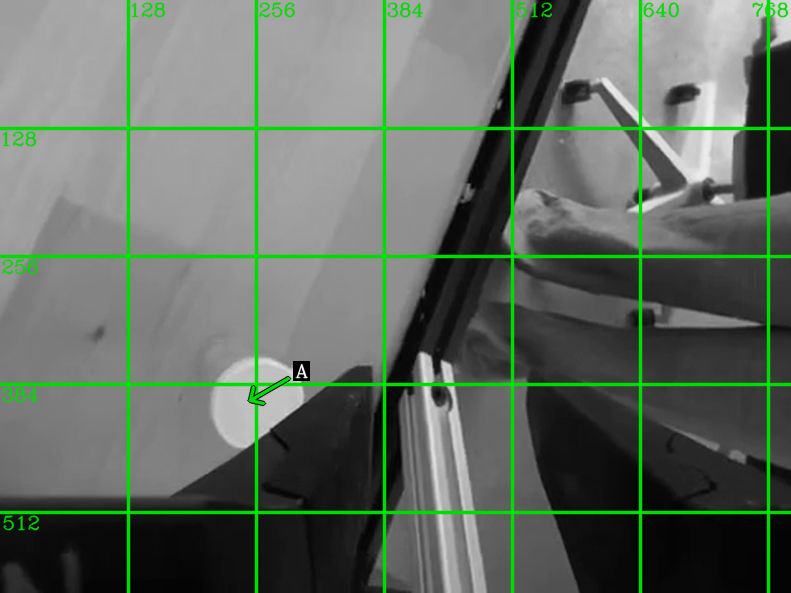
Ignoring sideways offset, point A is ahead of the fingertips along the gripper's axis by 2.9 centimeters.
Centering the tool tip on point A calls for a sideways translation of 4.9 centimeters left.
